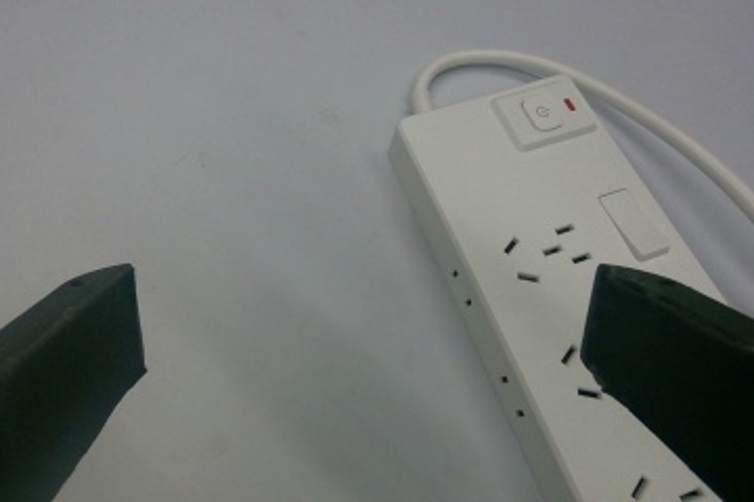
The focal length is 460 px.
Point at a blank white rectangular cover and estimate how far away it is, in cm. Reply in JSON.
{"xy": [633, 222], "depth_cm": 17.4}
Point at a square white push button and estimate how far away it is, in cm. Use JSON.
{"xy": [541, 113], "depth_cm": 19.3}
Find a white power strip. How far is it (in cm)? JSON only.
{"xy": [545, 272], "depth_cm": 16.8}
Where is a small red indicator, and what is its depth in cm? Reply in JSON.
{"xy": [568, 103], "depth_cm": 19.6}
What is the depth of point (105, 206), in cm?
20.6
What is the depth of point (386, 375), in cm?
17.7
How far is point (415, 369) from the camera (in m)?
0.178
